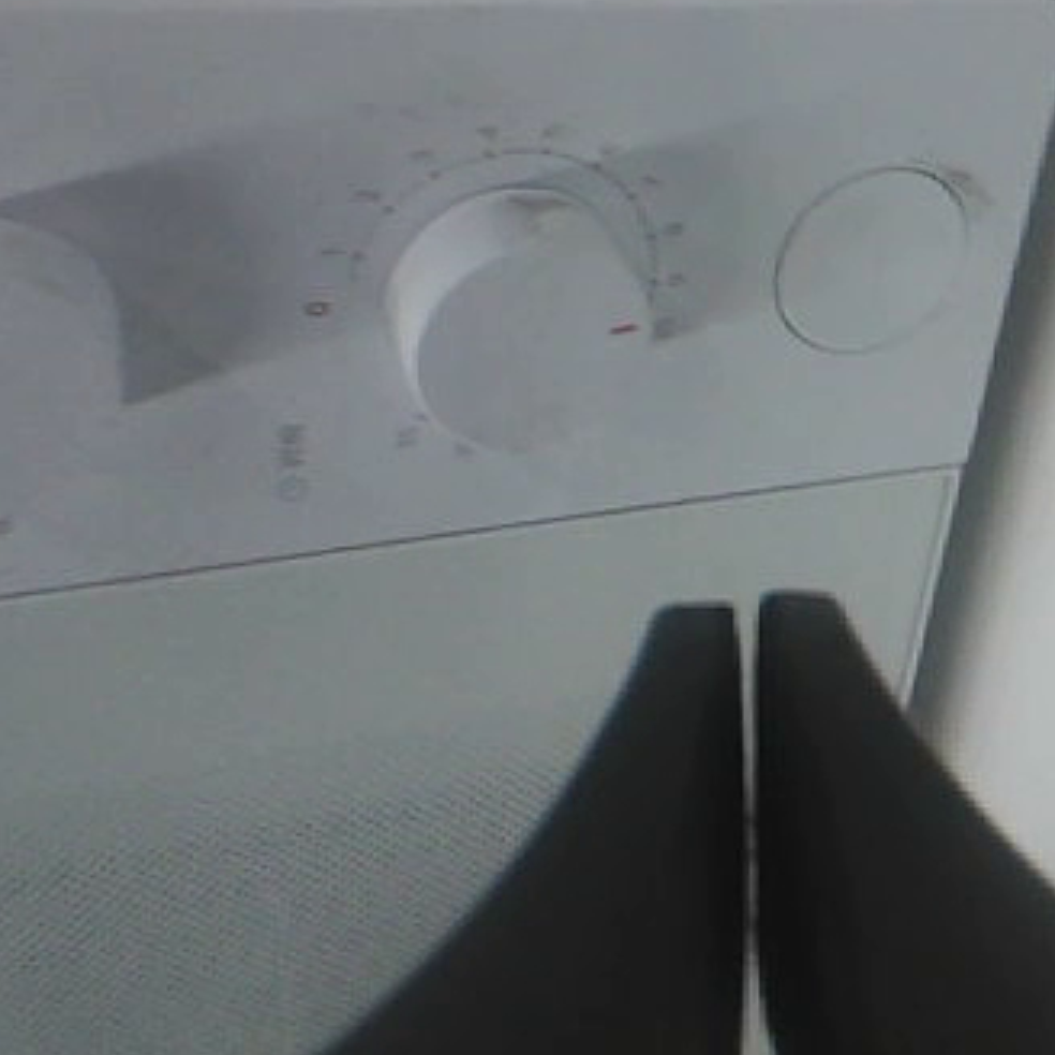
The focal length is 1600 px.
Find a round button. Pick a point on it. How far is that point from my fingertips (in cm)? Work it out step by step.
Where the fingertips would meet: pixel (712, 719), depth ≈ 12.0 cm
Round button: pixel (870, 262), depth ≈ 26.5 cm
Ahead = object depth − fingertip depth = 26.5 − 12.0 = 14.5 cm
Right of the fingertips ≈ 2.6 cm
Down from the fingertips ≈ -3.8 cm
Distance = √(ahead² + right² + down²) = √(14.5² + 2.6² + (-3.8)²) = 15.2 cm
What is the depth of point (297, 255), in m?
0.230
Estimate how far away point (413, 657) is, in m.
0.275
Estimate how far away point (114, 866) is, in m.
0.276
